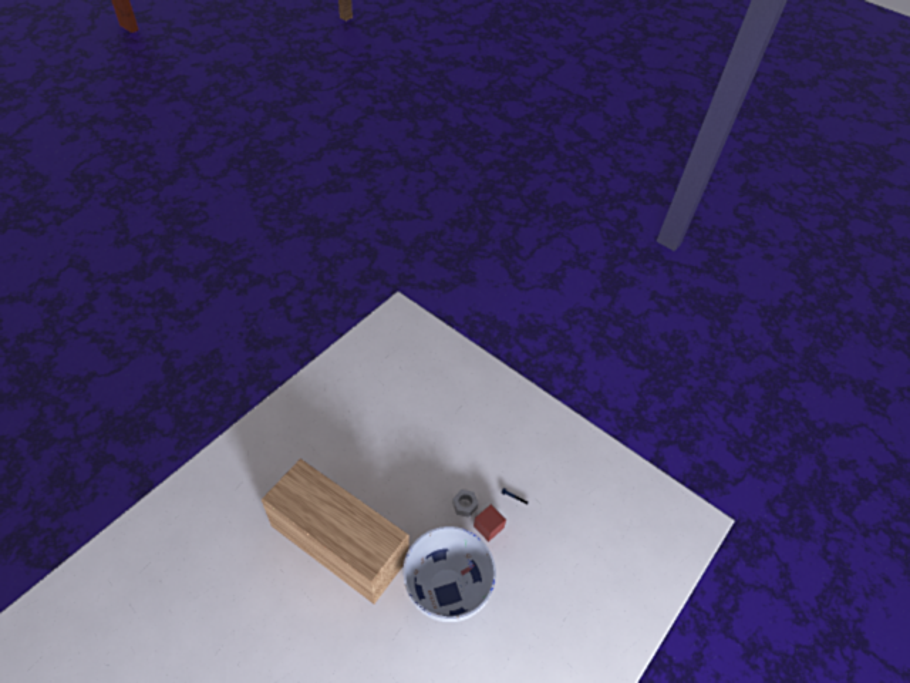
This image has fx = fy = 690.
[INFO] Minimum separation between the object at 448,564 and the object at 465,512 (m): 0.05
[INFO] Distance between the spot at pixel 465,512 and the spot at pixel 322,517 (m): 0.21
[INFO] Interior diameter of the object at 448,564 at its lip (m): 0.11
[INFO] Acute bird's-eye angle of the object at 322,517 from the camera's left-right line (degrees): 35
